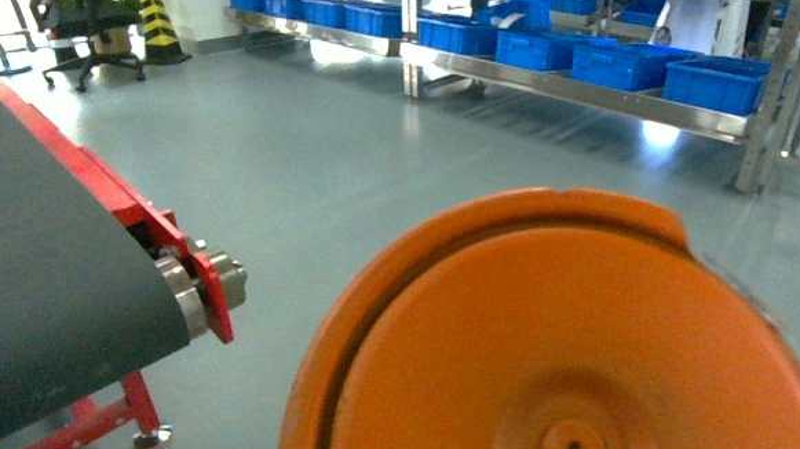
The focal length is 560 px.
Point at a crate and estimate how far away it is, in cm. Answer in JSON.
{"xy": [726, 86], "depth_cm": 219.3}
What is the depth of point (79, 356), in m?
0.442
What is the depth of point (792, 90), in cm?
219.9
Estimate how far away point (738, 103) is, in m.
2.184
